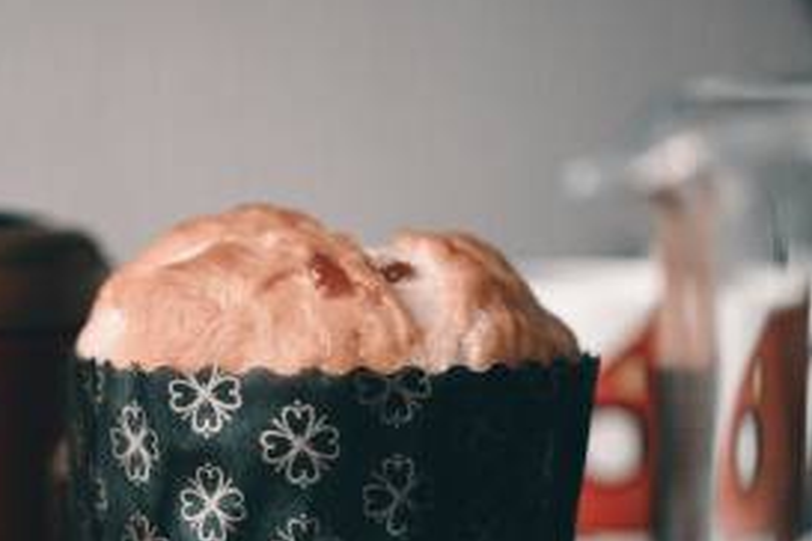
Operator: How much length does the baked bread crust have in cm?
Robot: 9.0
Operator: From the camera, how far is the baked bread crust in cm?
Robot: 49.0
